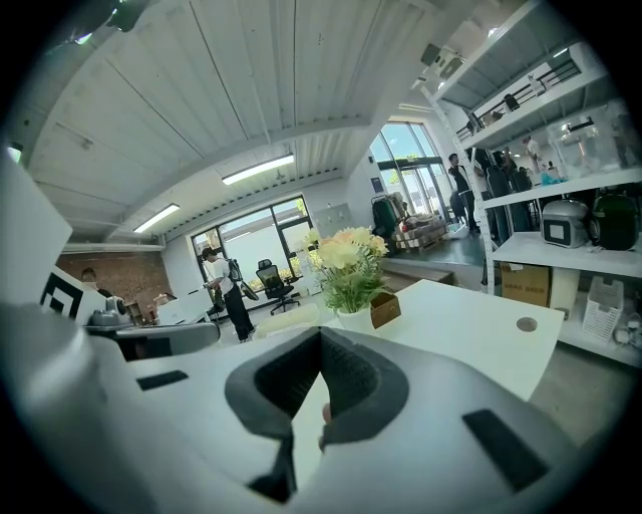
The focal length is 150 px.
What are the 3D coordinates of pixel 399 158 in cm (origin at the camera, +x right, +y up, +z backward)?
(254.1, 312.9, -408.9)

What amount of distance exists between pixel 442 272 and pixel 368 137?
2.462m

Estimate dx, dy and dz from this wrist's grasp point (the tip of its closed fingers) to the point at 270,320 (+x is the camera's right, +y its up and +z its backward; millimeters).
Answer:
(-167, -173, -377)

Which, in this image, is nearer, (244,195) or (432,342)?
(432,342)

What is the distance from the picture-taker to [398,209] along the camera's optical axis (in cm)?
342.2

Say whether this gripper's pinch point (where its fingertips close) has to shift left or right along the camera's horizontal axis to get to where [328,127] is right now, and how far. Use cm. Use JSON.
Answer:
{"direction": "right", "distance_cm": 11.8}

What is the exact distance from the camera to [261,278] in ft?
10.240

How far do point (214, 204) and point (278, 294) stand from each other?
2.653 metres

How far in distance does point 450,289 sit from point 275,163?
8.058 ft

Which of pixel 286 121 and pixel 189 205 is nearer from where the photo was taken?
pixel 286 121

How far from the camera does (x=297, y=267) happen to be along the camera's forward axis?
4027 mm

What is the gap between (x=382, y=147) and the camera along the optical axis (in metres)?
4.024

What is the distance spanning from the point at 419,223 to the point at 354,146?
6.877 ft

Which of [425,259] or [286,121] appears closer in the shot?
[286,121]

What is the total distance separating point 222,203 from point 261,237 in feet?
4.348

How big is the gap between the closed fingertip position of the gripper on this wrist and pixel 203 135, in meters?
2.403

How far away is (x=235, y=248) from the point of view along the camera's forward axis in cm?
381.5

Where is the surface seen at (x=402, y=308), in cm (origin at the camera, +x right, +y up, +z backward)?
(30.7, -20.2, -51.2)

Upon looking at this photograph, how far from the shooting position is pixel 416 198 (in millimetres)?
4191

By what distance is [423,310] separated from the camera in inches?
17.60

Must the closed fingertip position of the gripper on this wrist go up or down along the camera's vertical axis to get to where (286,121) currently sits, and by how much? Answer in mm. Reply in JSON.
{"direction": "up", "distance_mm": 1876}

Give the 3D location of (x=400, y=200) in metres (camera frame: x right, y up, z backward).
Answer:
(2.035, 1.397, -3.491)

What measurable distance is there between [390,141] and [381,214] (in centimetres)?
294.4

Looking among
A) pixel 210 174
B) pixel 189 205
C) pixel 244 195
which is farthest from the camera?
pixel 244 195

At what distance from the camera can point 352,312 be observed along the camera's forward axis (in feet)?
0.822

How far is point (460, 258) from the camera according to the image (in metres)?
1.620

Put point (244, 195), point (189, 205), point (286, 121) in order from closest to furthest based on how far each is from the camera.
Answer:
point (286, 121), point (189, 205), point (244, 195)
